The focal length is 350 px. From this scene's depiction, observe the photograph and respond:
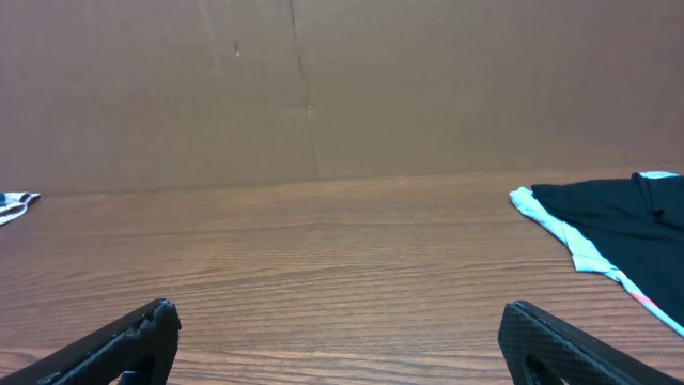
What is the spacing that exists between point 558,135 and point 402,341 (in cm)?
45.8

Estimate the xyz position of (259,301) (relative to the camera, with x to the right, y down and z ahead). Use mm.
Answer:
(-86, 118, 373)

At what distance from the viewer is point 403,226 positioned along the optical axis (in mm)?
476

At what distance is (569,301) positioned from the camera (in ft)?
1.070

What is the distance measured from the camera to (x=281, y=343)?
31.8cm

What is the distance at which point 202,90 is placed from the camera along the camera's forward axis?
0.590m

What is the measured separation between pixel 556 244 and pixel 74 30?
78.4 centimetres

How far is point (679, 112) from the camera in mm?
533

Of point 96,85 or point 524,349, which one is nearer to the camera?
point 524,349

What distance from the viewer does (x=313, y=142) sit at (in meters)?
0.613

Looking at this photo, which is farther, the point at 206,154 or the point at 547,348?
the point at 206,154

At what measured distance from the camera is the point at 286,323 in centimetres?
34.0

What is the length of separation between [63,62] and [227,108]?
292 millimetres

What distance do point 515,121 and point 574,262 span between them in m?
0.275

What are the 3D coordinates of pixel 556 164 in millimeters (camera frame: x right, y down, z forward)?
(370, -46, 585)

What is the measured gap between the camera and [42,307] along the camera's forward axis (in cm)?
40.0

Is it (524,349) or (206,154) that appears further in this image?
(206,154)

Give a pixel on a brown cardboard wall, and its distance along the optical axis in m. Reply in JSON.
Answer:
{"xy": [320, 87], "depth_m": 0.570}
